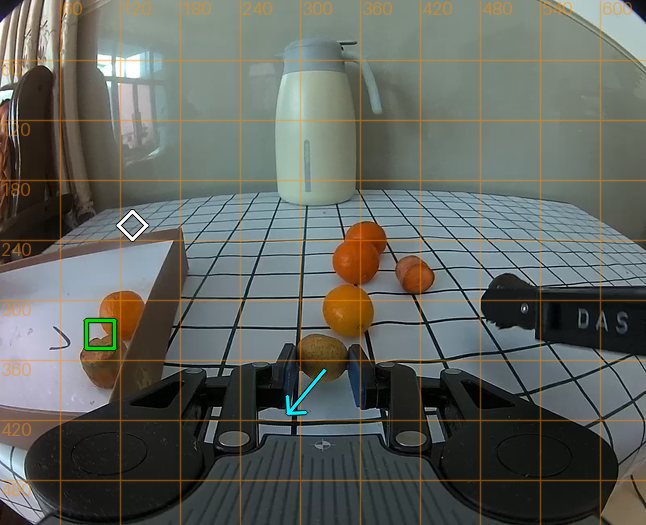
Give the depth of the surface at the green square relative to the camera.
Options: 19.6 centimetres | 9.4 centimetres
19.6 centimetres
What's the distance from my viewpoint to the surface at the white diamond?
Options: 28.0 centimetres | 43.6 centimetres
43.6 centimetres
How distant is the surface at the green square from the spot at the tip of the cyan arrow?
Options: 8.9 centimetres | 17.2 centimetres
17.2 centimetres
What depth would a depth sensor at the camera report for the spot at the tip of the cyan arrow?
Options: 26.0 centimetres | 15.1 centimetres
15.1 centimetres
